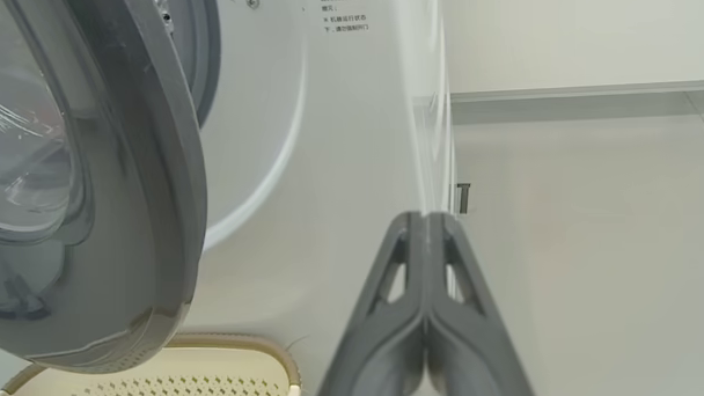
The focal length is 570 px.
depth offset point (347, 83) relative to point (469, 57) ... -21.9 in
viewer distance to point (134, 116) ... 8.8 in
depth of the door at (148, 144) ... 9.1 in
